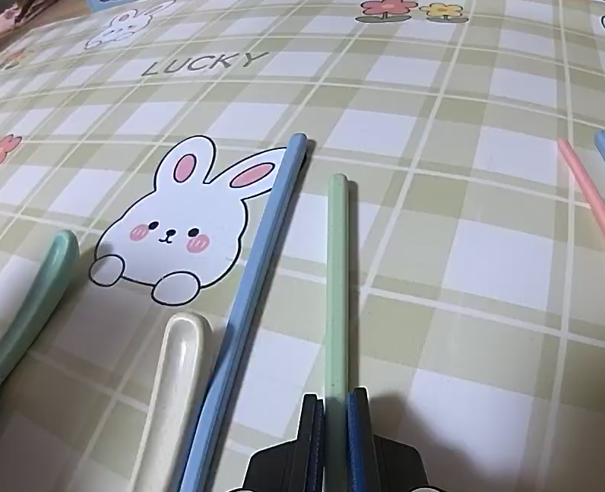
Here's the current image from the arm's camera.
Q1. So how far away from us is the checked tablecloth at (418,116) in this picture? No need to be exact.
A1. 8 inches.

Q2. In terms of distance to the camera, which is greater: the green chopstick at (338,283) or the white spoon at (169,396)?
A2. Farther: the green chopstick

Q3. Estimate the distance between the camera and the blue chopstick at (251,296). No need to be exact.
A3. Its depth is about 6 inches.

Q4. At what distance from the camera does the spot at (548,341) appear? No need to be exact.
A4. It's about 5 inches away.

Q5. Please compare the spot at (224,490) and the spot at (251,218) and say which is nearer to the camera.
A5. Looks like the spot at (224,490).

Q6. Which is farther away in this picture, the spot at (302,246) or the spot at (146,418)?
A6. The more distant is the spot at (302,246).

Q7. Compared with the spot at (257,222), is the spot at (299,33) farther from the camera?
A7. yes

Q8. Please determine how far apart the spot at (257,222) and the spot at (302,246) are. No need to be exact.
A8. ~1 inch

